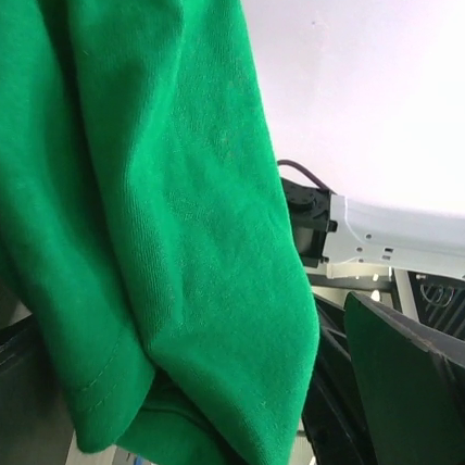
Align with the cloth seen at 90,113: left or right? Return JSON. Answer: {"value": "left"}
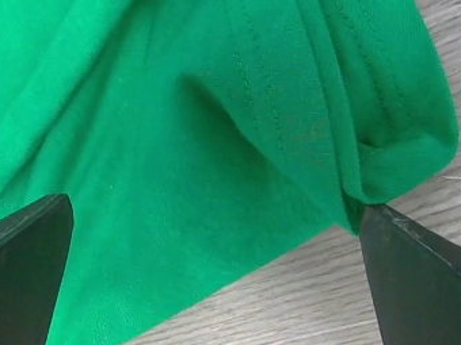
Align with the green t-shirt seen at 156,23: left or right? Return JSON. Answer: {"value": "left"}
